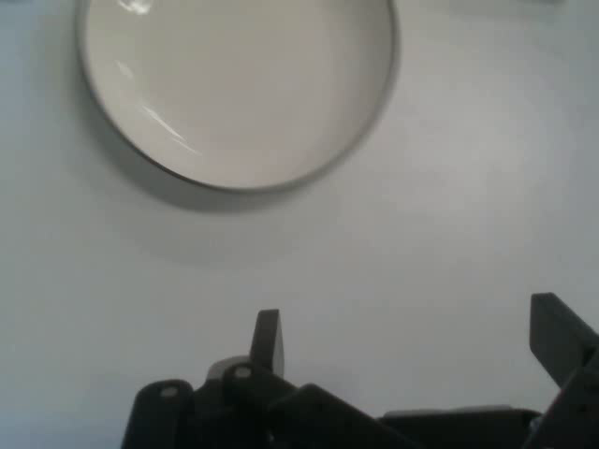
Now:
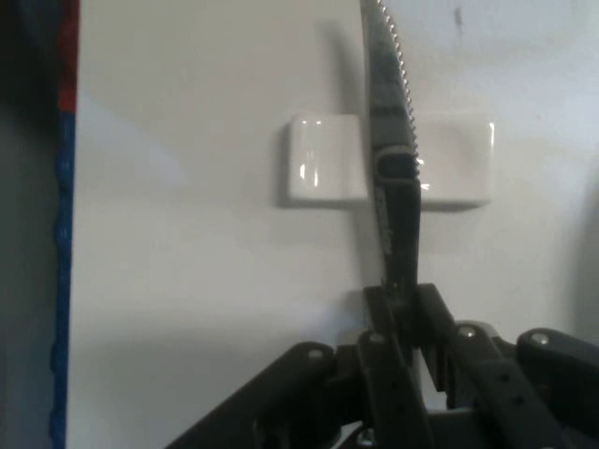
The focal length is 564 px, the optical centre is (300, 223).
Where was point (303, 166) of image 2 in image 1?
out of view
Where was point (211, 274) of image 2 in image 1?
out of view
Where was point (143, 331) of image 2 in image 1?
out of view
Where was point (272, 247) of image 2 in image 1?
out of view
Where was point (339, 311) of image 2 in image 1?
out of view
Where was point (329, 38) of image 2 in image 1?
out of view
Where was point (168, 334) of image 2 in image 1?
out of view
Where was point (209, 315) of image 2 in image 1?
out of view
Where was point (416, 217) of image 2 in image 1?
out of view
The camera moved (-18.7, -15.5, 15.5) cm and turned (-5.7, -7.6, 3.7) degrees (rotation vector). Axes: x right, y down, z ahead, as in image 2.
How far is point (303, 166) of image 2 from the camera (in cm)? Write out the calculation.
Match in image 1: out of view, so can't triangulate
Depth by eye ≈ 20.8 cm
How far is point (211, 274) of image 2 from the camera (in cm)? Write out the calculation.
Match in image 1: out of view, so can't triangulate
Depth by eye ≈ 21.7 cm
